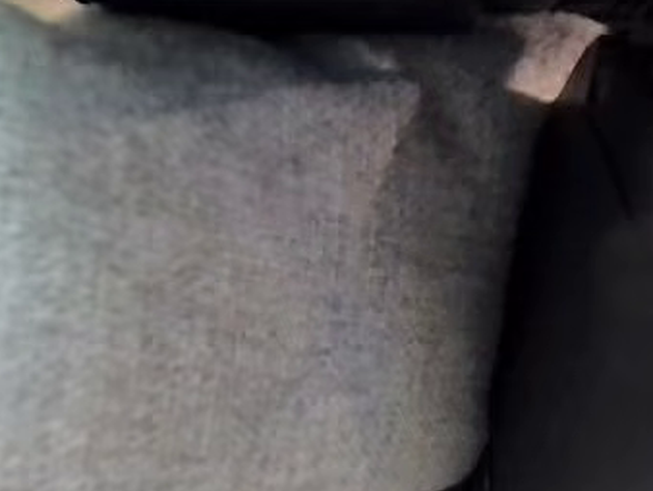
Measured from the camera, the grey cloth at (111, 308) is 66 mm away.
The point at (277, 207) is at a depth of 68 mm.
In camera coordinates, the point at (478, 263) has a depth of 70 mm.
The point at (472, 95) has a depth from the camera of 69 mm.
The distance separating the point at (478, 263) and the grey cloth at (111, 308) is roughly 42 mm.
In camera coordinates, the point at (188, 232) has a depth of 67 mm.
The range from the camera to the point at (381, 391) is 72 mm.
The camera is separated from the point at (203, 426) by 70 mm.
